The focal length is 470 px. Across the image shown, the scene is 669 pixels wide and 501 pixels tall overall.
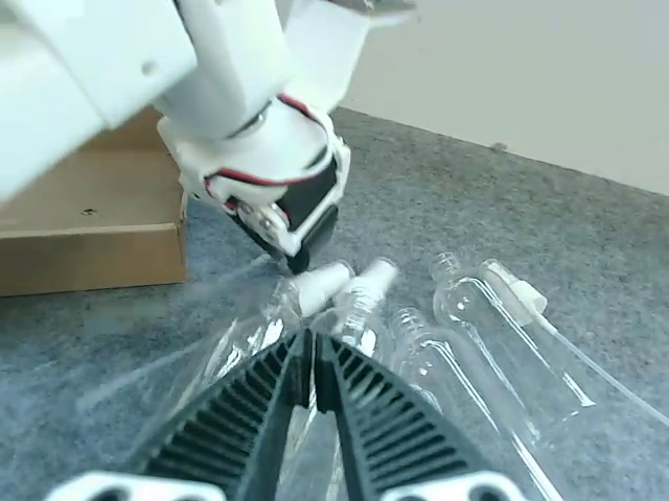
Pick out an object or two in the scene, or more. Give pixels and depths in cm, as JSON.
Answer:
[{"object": "bottle necks", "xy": [362, 299], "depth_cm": 25.8}]

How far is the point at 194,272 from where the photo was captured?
269 millimetres

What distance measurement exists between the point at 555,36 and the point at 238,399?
384 mm

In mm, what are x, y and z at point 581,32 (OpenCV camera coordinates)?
(181, -168, 362)

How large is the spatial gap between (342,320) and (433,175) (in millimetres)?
189

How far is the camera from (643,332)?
284 millimetres

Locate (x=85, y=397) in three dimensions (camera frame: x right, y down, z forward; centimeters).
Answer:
(-11.4, 6.4, 20.6)

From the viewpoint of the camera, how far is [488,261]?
1.027 ft

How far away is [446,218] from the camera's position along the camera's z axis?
343 mm

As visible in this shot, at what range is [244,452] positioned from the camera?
0.280 ft

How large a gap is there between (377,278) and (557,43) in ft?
0.820

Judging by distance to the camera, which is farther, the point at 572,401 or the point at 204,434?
the point at 572,401

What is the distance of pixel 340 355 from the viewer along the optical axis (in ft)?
0.379

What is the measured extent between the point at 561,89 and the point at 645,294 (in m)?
0.182

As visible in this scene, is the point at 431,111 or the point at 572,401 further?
the point at 431,111

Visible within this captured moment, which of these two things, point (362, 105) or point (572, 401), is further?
point (362, 105)

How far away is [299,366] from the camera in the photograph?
117mm

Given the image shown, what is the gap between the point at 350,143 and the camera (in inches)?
15.92
